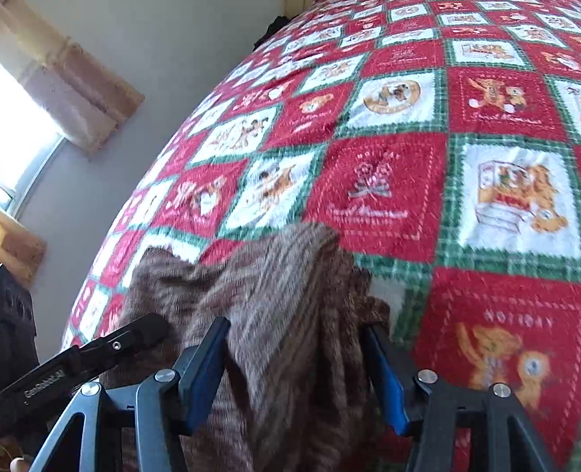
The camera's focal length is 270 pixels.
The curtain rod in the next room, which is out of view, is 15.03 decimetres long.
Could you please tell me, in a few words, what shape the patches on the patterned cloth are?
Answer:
Roughly square
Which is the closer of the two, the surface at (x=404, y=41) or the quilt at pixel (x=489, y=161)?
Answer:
quilt at pixel (x=489, y=161)
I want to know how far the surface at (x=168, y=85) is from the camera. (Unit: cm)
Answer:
119.8
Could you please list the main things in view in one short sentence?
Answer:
There is a patterned cloth with teddy bears, a bunched-up brown cloth, a curtain by a window, a grey wall and parts of a gripper.
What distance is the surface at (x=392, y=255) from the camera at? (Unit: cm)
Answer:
13.6
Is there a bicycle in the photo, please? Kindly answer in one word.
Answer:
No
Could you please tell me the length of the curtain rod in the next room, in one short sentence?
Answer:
The curtain rod in the next room is 15.03 decimetres long.
